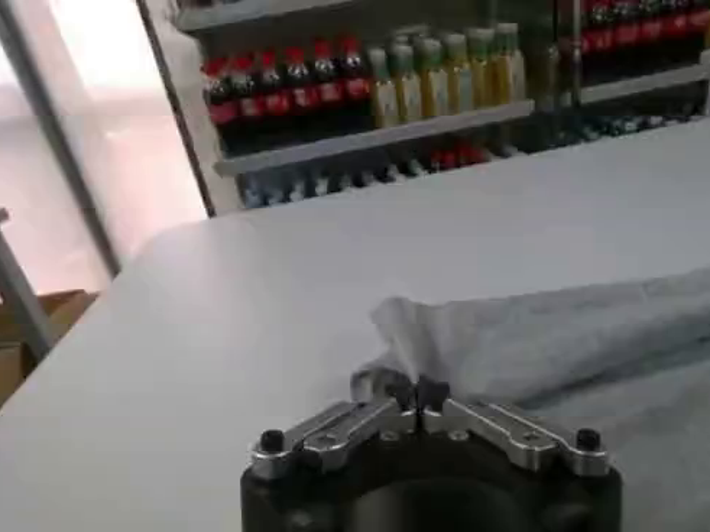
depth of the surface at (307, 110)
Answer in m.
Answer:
1.286 m
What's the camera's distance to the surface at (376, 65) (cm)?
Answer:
126.1 cm
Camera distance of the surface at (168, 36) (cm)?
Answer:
117.1 cm
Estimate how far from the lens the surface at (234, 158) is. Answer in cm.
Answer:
129.6 cm
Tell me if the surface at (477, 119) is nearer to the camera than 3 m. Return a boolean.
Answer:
True
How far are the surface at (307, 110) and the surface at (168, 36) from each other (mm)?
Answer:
364 mm
